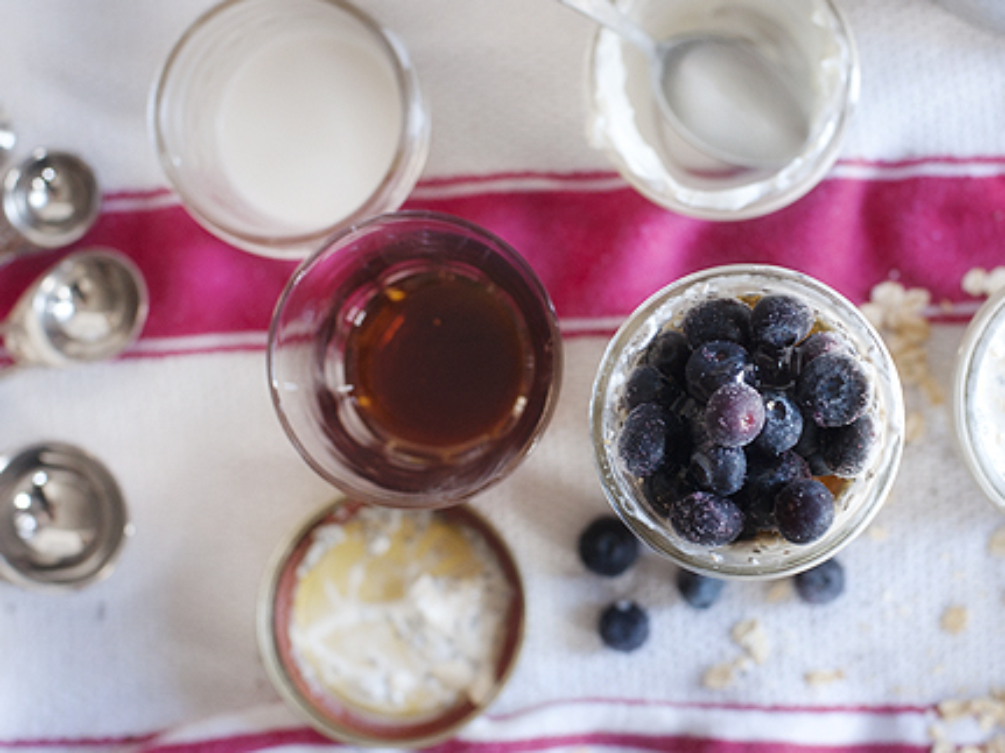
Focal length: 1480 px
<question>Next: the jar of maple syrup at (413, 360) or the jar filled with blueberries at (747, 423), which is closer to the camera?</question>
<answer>It looks like the jar filled with blueberries is nearer.</answer>
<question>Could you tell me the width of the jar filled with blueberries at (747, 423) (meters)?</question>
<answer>It's about 0.071 m across.</answer>
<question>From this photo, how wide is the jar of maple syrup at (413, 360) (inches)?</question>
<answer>2.9 in, roughly.</answer>
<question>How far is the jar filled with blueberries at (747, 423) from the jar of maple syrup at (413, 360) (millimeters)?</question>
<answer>They're about 108 mm apart.</answer>
